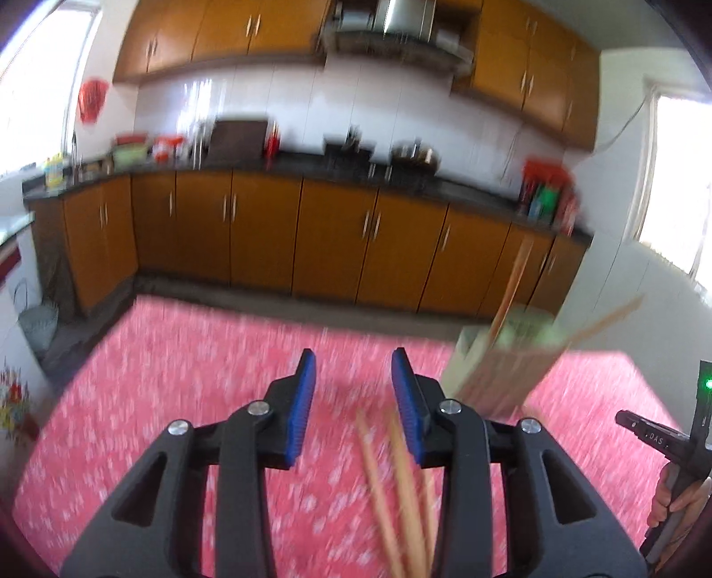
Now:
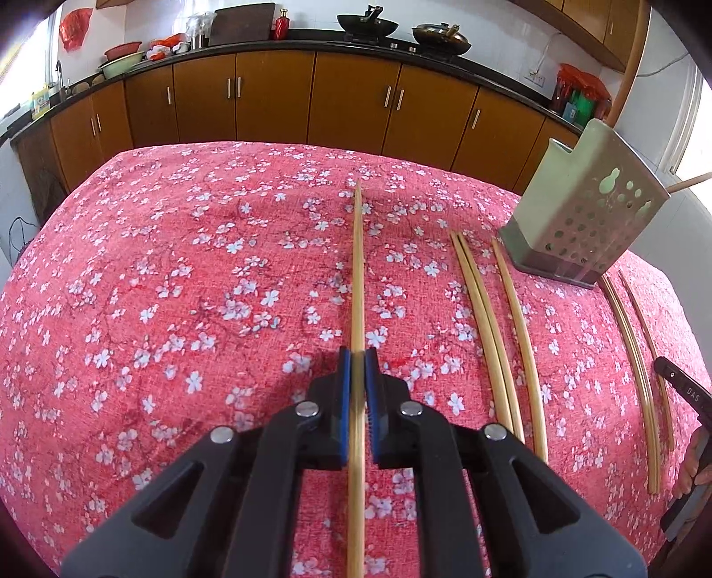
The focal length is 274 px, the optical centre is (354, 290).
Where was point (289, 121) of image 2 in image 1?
[277, 246]
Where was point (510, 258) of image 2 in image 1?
hidden
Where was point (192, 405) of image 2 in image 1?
hidden
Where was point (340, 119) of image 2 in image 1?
[323, 246]
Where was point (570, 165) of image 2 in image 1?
[464, 366]
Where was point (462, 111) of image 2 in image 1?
[432, 233]
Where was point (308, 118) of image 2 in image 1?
[294, 245]
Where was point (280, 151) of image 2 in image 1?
[273, 338]
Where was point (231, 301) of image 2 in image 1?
hidden
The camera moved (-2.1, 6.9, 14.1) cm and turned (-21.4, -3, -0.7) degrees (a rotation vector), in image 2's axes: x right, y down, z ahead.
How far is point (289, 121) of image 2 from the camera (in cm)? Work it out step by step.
Match in image 1: (277, 246)
Lens distortion: too large to triangulate
Estimated depth ~ 111.3 cm
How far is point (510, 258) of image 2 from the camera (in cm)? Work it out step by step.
Match in image 1: hidden, so can't triangulate
Estimated depth ~ 20.8 cm
